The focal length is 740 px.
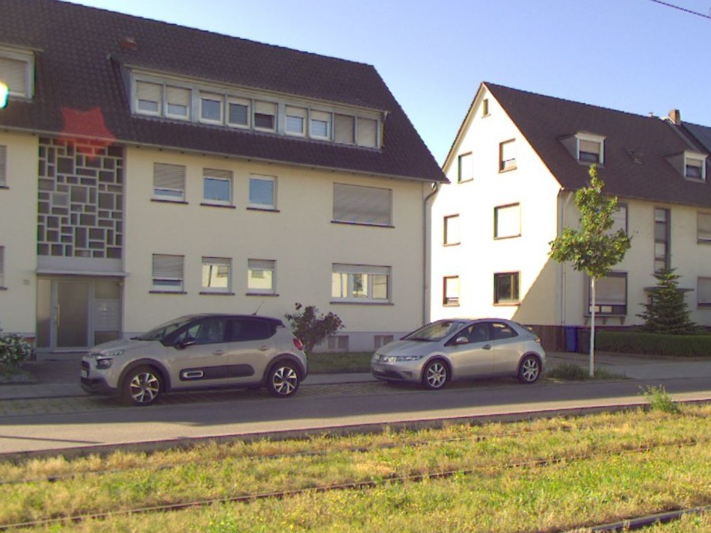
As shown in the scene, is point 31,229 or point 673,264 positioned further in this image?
point 673,264

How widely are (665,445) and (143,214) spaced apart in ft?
57.8

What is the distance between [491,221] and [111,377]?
24036 millimetres

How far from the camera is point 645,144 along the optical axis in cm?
3589

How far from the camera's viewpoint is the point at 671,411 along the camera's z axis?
33.6 ft

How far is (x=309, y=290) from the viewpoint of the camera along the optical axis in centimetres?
2467

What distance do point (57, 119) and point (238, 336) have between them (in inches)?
423

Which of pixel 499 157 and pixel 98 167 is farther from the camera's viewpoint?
pixel 499 157

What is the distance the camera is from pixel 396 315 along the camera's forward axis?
86.1 feet

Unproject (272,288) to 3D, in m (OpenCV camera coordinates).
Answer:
(-2.68, 0.72, 24.01)

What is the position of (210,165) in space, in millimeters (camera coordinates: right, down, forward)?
(-4515, -3014, 23278)

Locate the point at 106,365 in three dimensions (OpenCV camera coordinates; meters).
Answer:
(-4.03, 1.55, 12.01)

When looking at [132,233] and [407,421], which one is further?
[132,233]

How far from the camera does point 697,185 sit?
3448 centimetres

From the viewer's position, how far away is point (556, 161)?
30.6 m

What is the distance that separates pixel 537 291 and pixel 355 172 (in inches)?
389

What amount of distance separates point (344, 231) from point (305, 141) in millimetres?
3169

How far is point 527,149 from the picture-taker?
31.3 meters

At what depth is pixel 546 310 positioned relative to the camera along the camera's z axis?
29918mm

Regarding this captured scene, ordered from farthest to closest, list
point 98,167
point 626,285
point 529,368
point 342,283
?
1. point 626,285
2. point 342,283
3. point 98,167
4. point 529,368

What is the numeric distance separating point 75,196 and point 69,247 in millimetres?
1421

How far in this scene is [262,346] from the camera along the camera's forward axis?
13314mm

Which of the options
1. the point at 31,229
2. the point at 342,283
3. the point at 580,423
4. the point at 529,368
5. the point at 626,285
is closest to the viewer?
the point at 580,423
